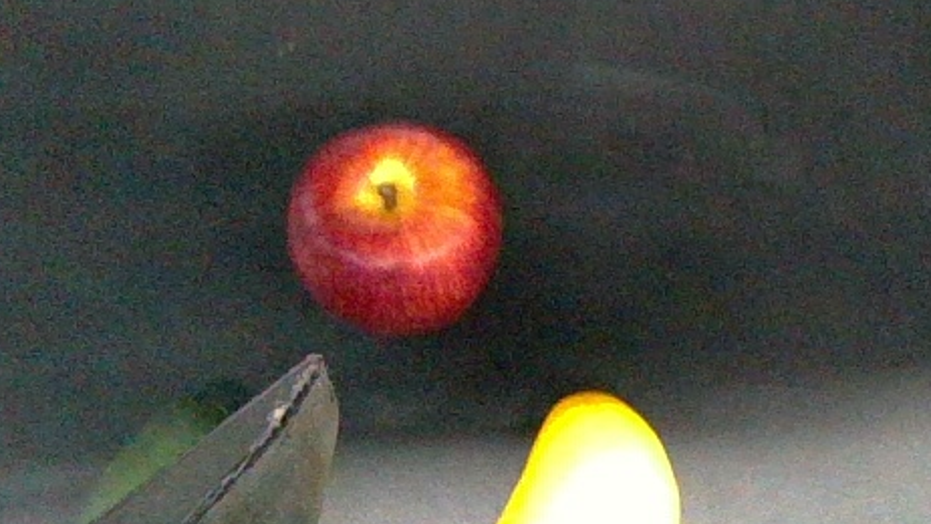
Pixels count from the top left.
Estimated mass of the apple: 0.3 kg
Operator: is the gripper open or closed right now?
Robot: It looks open, with a wide gap between the two fingers at the bottom of the view.
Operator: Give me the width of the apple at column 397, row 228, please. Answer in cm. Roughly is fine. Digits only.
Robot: 8
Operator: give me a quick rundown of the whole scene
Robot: A red apple with a yellow patch around its stem sits on a dark surface, a bit left of centre near the top. A dark grey pointed finger and a bright, overexposed yellow rounded shape come in from the bottom edge, with a blurry green shape at the lower left. The image is grainy and the surface gets lighter toward the bottom.
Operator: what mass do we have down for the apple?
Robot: 0.3 kg
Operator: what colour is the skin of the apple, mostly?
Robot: Mostly red
